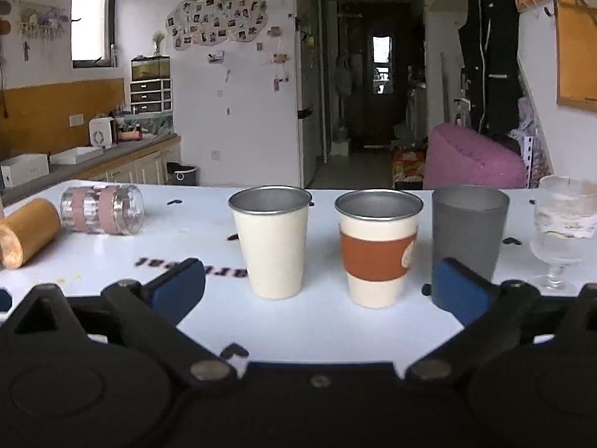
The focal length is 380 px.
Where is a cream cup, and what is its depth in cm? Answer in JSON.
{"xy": [271, 243], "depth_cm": 33.1}
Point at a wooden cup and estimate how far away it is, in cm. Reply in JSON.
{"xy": [28, 233], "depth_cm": 38.2}
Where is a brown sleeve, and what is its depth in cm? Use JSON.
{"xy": [378, 250], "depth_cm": 31.0}
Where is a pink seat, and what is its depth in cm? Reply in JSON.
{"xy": [473, 162], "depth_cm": 91.4}
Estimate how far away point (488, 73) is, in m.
1.02
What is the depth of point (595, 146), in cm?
52.5
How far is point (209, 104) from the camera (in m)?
2.92
